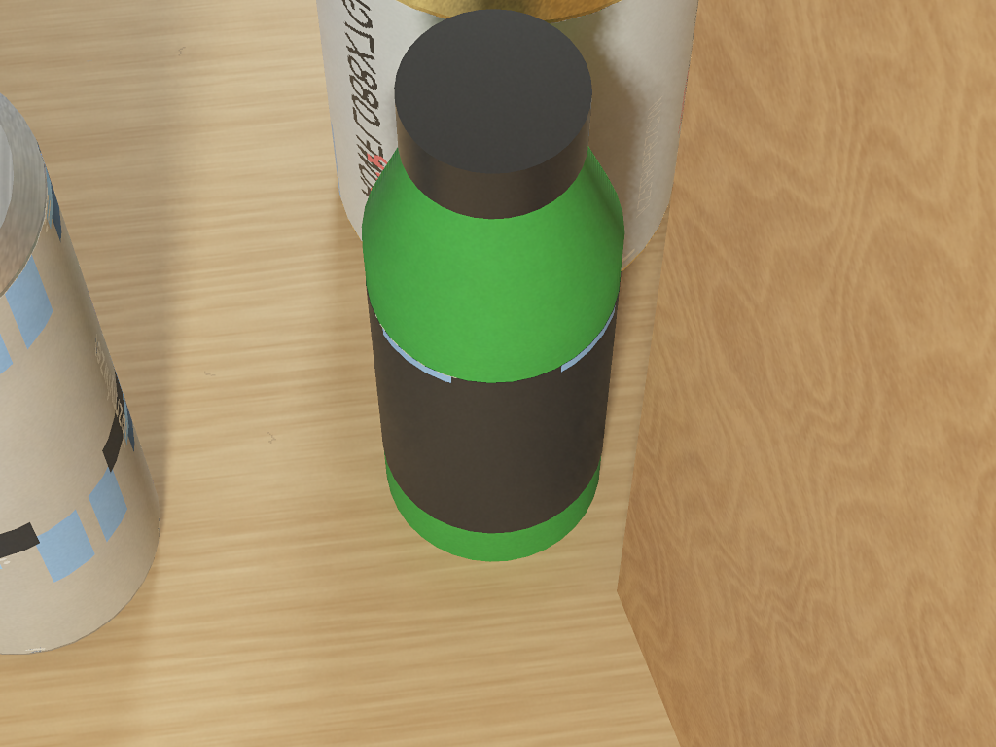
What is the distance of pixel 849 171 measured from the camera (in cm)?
22.9

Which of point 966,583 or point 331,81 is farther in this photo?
point 331,81

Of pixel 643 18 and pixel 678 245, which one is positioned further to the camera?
pixel 643 18

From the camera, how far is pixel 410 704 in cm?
42.5

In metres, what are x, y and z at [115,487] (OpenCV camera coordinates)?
(-0.070, 0.021, 0.395)

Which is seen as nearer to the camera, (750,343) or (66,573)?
(750,343)

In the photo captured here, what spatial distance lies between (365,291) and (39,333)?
0.454ft

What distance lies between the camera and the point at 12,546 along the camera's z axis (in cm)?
38.0

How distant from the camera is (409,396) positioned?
1.258ft

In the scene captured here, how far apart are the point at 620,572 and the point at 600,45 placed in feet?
0.35

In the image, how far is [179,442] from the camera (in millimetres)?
450

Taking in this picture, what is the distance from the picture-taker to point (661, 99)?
1.363 feet

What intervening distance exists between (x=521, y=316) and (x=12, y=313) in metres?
0.08

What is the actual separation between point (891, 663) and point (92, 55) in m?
0.29

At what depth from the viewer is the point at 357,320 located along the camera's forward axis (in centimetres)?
46.3

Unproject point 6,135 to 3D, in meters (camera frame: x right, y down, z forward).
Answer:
(-0.074, -0.036, 0.325)

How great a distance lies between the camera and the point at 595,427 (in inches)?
16.07
